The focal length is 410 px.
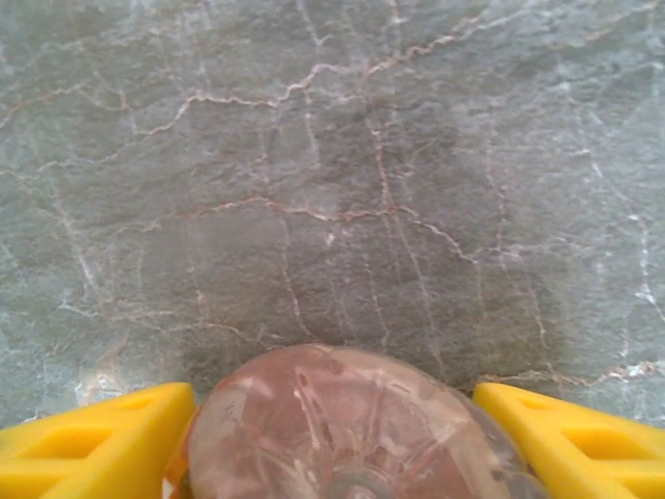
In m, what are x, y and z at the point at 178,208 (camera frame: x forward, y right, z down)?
(0.092, -0.034, -0.009)

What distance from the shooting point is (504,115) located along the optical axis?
3.12 inches

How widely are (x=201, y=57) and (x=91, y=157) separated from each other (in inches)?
1.34

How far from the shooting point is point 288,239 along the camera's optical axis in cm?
9.0

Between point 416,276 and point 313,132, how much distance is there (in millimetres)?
37

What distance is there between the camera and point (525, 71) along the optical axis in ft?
0.253

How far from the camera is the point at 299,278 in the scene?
0.301ft

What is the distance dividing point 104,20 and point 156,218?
0.140 ft

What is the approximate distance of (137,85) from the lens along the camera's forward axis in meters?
0.087

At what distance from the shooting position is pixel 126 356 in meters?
0.102

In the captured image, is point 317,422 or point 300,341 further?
point 300,341

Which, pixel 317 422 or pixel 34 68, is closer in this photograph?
pixel 317 422

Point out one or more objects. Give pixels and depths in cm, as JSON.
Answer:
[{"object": "brown-orange labelled bottle", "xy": [348, 426], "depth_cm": 6.7}]

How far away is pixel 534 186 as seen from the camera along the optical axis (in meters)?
0.081

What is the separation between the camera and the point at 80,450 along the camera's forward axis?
72mm

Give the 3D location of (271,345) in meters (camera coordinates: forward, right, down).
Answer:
(0.096, -0.013, 0.022)

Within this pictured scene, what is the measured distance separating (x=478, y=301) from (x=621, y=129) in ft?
0.141
